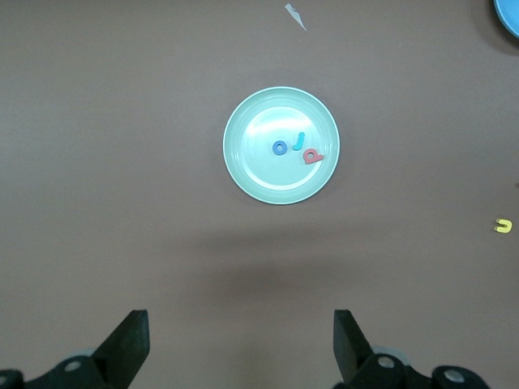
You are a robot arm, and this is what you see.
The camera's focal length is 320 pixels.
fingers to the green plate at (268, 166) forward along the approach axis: 40 centimeters
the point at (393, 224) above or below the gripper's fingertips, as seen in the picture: above
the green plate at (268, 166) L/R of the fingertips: right
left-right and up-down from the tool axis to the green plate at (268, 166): right 2 centimeters / up 8 centimeters
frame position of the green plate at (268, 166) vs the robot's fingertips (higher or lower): higher
